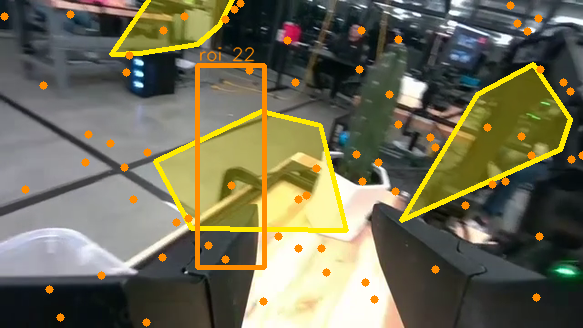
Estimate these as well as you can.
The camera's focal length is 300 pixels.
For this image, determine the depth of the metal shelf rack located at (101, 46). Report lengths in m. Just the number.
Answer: 3.03
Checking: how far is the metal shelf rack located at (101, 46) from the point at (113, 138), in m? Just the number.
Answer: 1.24
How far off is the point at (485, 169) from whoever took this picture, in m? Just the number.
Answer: 0.53
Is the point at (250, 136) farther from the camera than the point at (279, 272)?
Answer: yep
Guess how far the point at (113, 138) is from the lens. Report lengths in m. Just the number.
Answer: 2.49
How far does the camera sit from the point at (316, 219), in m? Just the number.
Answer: 0.61
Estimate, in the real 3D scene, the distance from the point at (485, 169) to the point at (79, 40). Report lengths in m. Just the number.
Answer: 3.59
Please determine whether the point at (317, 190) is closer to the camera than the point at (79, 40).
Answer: yep
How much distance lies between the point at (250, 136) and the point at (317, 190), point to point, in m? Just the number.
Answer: 2.70
